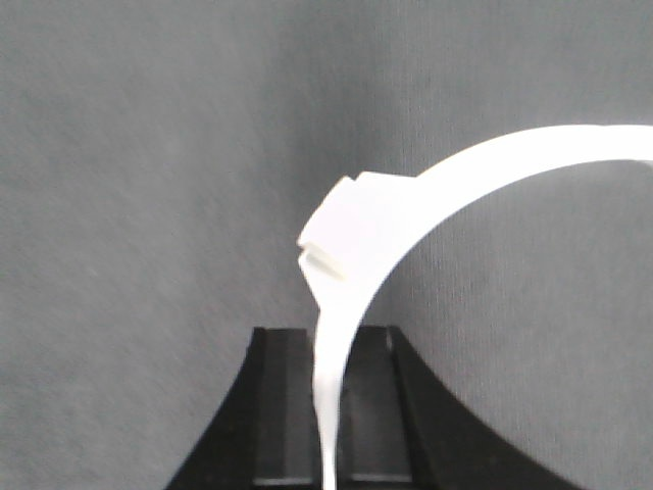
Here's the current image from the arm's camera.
what's the real distance the point at x=330, y=445 to the point at x=144, y=132
Use a full sentence.
Answer:
The segment joining the point at x=330, y=445 and the point at x=144, y=132 has a length of 27.9 centimetres.
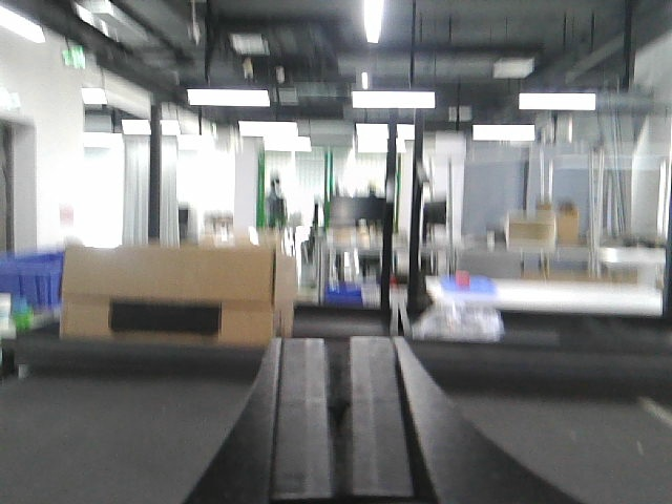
what's the real distance the point at x=105, y=372 to the point at x=167, y=354
Use a full sentence.
Answer:
The segment joining the point at x=105, y=372 and the point at x=167, y=354 has a length of 14.9 centimetres.
